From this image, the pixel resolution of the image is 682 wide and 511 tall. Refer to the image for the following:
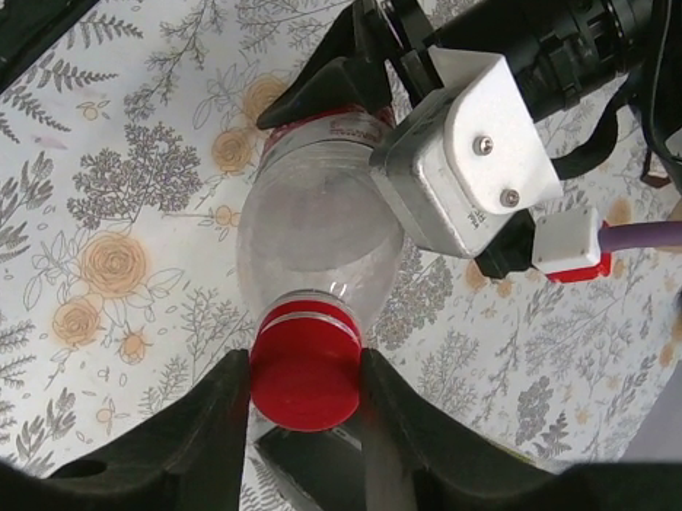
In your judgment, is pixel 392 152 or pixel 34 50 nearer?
pixel 392 152

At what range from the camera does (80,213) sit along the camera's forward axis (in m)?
0.33

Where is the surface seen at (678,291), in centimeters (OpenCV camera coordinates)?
(40.3, 4.4, 70.0)

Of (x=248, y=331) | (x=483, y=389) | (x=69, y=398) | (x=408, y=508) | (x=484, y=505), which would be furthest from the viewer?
(x=483, y=389)

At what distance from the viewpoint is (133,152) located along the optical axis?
0.35m

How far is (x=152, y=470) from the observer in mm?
70

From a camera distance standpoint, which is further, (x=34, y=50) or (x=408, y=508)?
(x=34, y=50)

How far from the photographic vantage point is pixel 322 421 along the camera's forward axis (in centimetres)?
15.1

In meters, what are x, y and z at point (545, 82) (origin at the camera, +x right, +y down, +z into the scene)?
(0.079, -0.067, 0.231)

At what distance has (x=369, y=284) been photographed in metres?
0.19

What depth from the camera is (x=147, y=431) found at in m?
0.09

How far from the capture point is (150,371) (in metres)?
0.37

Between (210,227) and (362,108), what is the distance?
175 millimetres

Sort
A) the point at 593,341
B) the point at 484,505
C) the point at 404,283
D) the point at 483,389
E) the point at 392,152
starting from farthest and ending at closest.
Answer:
the point at 593,341 > the point at 483,389 > the point at 404,283 > the point at 392,152 > the point at 484,505

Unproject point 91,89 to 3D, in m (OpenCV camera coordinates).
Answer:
(-0.146, -0.097, 0.330)

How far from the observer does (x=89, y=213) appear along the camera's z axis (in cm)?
33.7

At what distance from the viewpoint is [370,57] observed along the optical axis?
0.22m

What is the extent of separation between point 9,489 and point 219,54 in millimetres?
369

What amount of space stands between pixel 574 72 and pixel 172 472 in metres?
0.21

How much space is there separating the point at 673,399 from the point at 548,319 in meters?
0.28

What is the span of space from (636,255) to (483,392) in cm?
25.1

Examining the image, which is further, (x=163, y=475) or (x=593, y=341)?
(x=593, y=341)

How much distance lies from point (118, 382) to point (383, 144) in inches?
10.25
